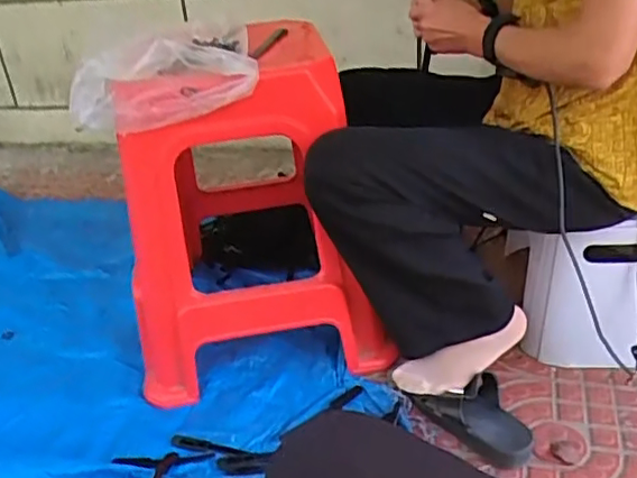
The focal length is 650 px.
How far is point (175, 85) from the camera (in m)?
0.822
